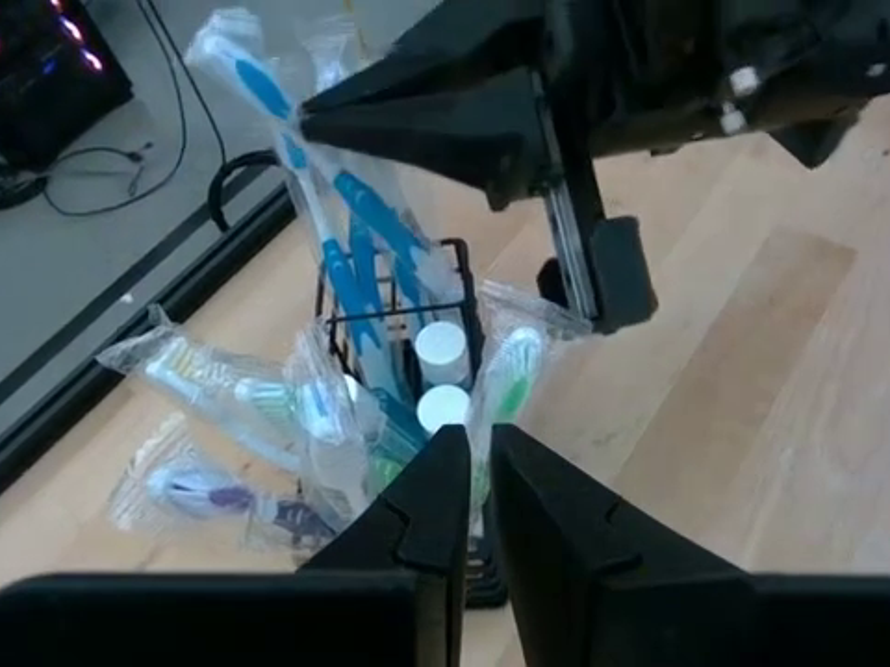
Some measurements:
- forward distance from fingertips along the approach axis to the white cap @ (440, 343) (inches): 6
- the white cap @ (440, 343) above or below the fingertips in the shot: above
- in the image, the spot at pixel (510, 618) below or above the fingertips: below
